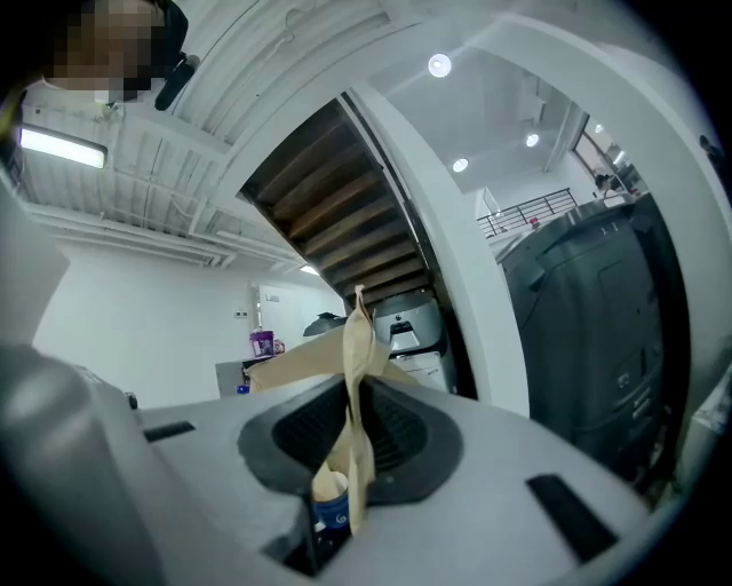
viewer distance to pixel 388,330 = 1.3 metres
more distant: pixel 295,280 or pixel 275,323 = Pixel 295,280
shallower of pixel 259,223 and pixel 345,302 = Pixel 259,223
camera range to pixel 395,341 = 1.2 metres
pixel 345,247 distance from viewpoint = 2.0 metres
